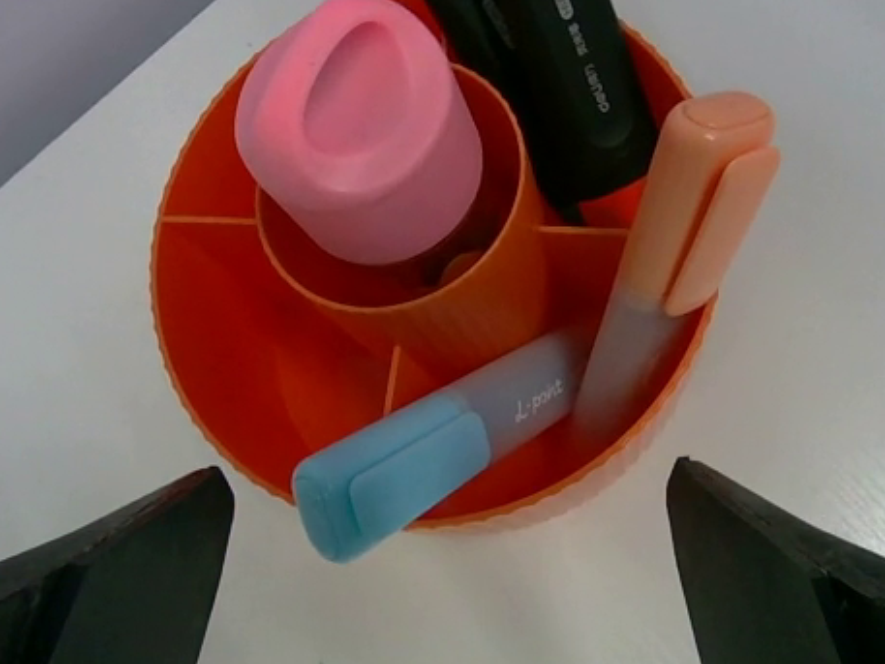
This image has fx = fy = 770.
how far away is the light blue cap seen at [378, 479] from the camera in this shot
Measure in m. A rough figure will do. approx. 0.15 m
For this image, determine the depth of the marker seen at [713, 165]. Measure in m. A rough figure will do. approx. 0.13 m
Would a 0.01 m slot accommodate the light blue cap seen at [378, 479] widthwise? Answer yes or no. no
Find the true width of the marker seen at [713, 165]. Measure in m. A rough figure will do. approx. 0.02 m
